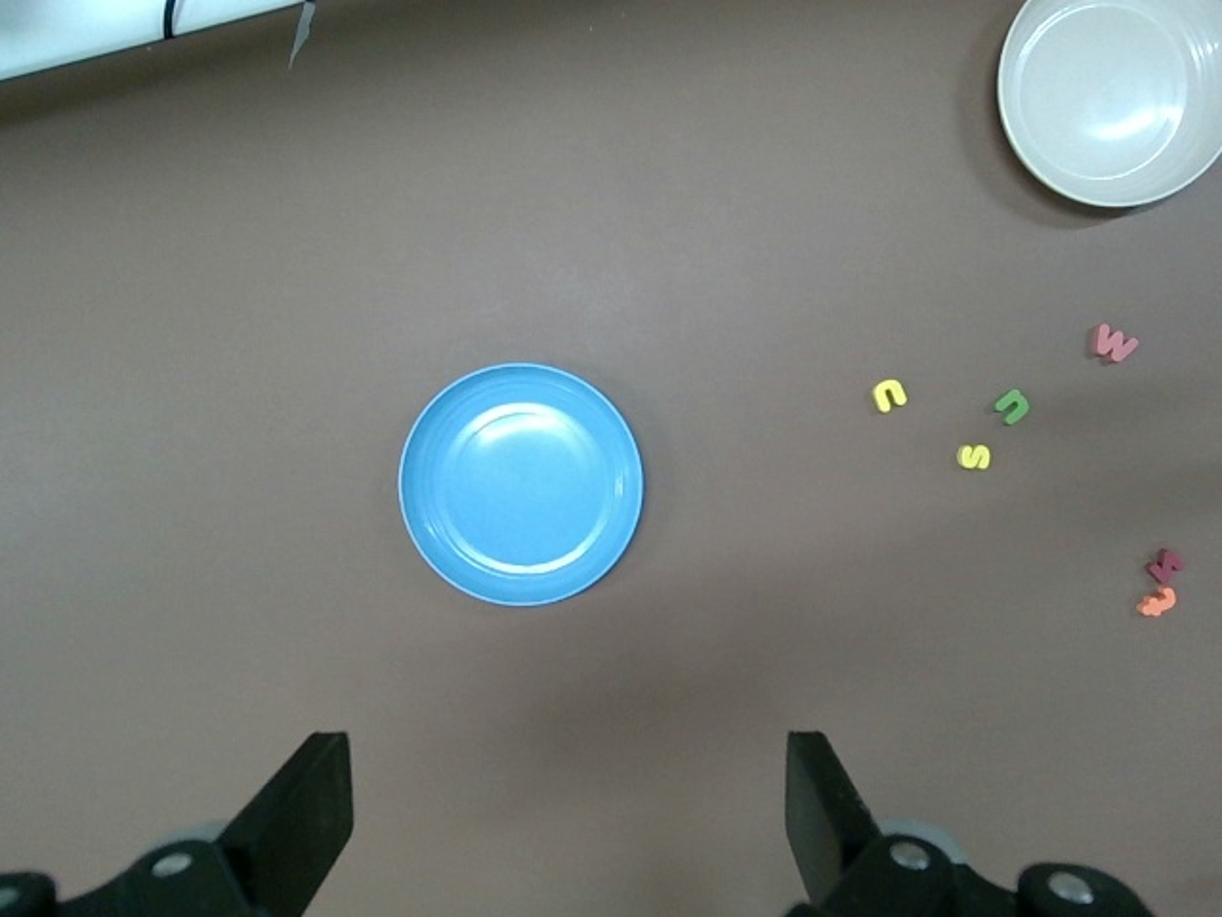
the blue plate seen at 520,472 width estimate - 20cm
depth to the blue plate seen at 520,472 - 62cm
